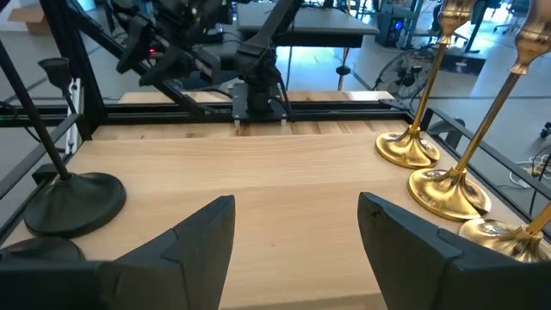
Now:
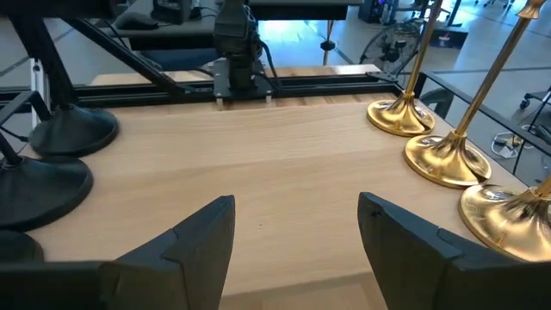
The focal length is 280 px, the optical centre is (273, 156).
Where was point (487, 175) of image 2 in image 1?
[487, 208]
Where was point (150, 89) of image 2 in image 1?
[173, 109]
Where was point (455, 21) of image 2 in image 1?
[472, 48]
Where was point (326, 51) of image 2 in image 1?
[341, 75]
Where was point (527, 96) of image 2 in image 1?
[547, 124]
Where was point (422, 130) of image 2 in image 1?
[428, 163]
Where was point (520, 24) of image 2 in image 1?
[512, 77]
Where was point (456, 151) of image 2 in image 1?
[457, 186]
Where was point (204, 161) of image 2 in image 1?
[224, 183]
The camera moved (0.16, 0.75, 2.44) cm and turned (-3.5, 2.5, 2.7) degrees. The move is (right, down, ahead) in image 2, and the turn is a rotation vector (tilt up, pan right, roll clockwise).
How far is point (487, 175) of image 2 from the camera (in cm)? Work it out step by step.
Same point in image 1: (487, 208)
Lens distortion: small
With the camera's turn undone = (487, 208) rotated by (3.5, -2.5, -2.7) degrees = (468, 180)
Disparity in x = 468 - 487 = -19 px
Pixels from centre = 468 - 273 = 195 px
Depth = (focal length × move right - pixels from centre × move ahead) / disparity = (280 × 0.16 - 195 × 2.44) / (-19) = (44.8 - 475.8) / (-19) = -431 / (-19) = 22.7 cm
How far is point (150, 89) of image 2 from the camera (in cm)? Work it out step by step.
Same point in image 1: (173, 109)
Lens distortion: small
With the camera's turn undone = (173, 109) rotated by (3.5, -2.5, -2.7) degrees = (155, 95)
Disparity in y = 95 - 89 = 6 px, too small to triangulate
Depth ≈ 61.2 cm
